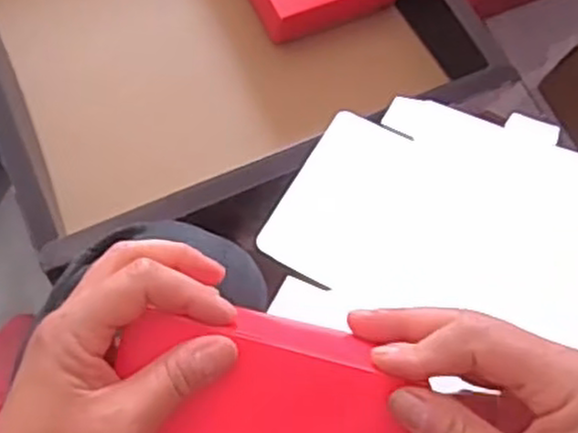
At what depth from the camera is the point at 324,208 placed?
47.1 centimetres

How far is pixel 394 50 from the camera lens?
691 mm

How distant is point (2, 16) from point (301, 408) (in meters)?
0.502

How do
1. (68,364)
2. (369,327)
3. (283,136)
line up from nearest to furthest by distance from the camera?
(68,364), (369,327), (283,136)

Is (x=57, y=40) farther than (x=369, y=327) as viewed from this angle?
Yes

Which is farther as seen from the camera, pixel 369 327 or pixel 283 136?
pixel 283 136

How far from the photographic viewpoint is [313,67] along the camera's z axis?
0.675 metres

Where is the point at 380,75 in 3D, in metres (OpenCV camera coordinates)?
(0.084, -0.131, 0.677)

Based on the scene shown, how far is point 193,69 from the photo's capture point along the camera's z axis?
667 millimetres

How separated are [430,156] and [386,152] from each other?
29 millimetres

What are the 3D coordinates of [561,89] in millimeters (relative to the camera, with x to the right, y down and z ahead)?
(338, -162, 952)

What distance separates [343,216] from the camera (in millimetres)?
471

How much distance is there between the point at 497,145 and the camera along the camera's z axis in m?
0.511

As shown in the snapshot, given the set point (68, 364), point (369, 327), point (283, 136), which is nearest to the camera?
point (68, 364)

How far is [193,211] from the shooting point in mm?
551

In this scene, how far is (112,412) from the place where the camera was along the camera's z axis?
10.96 inches

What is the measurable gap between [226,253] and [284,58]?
306 millimetres

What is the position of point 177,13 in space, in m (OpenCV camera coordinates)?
(-0.108, -0.200, 0.687)

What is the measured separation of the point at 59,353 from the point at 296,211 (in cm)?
21.8

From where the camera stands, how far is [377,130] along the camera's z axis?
51.1 cm

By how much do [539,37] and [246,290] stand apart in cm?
72.8

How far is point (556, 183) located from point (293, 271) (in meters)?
0.185
